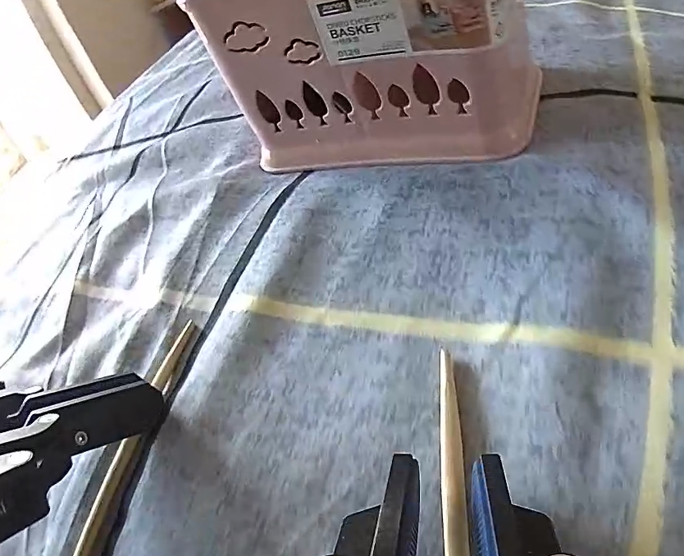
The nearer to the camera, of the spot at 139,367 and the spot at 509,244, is the spot at 509,244.
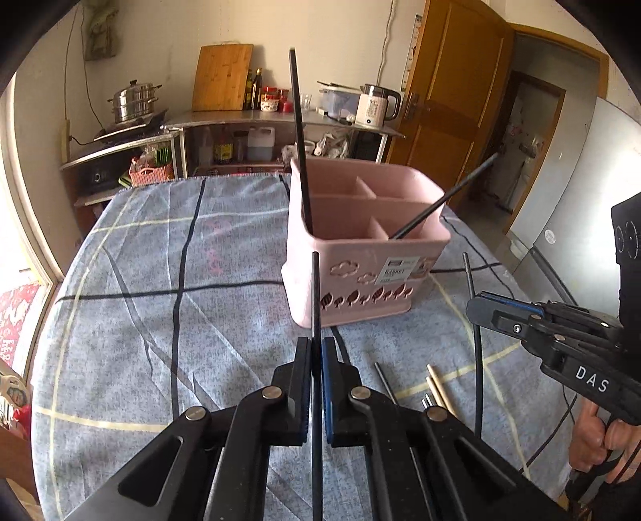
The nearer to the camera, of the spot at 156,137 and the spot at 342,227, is the spot at 342,227.
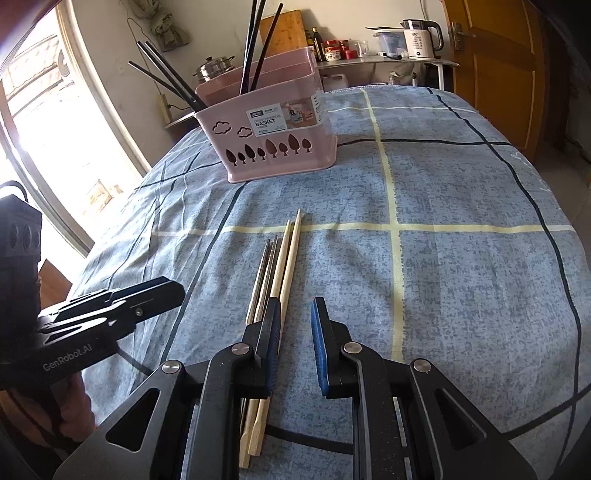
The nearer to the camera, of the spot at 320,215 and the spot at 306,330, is the spot at 306,330.
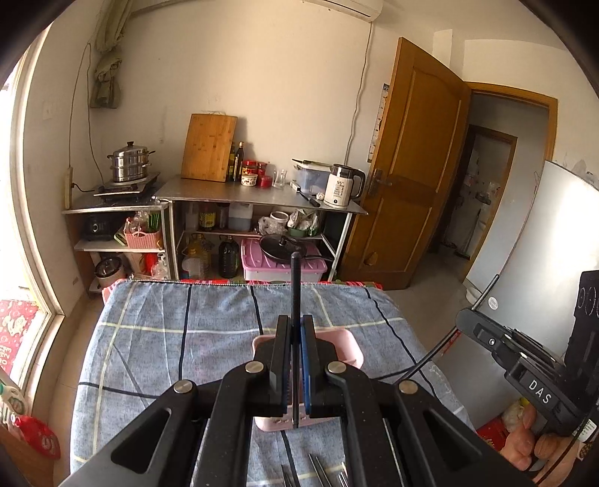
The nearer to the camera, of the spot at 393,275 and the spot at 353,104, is the spot at 353,104.
